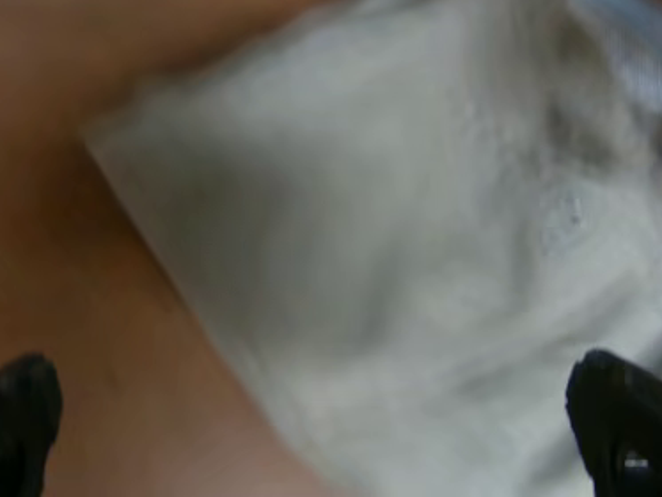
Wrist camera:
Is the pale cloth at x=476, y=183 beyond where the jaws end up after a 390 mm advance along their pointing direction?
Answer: No.
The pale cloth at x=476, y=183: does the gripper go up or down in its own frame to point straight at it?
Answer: Down.
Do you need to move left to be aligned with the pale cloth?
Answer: No.
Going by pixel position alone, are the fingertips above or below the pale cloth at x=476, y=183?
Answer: Below.
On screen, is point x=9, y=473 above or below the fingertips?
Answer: Below.
